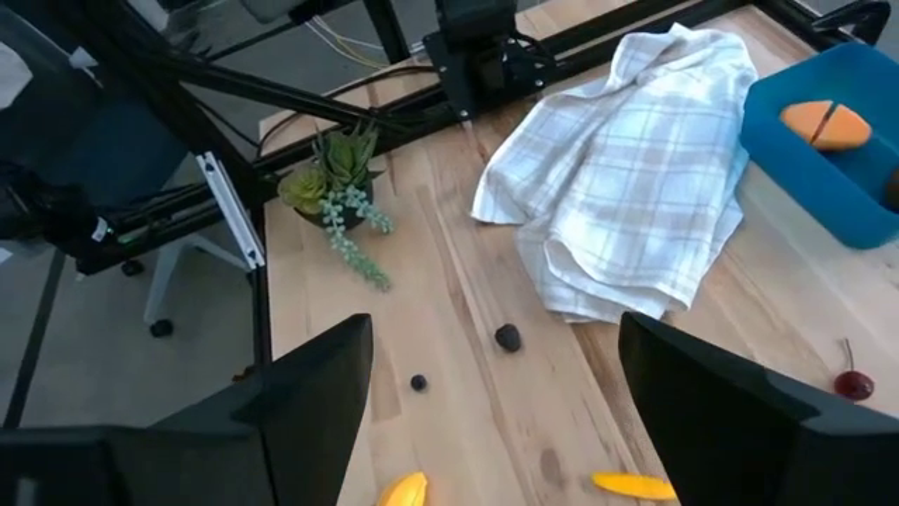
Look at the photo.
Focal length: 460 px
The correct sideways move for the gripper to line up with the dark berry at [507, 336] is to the right.
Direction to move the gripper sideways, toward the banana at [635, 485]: right.
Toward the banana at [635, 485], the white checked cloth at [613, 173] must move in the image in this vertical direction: down.
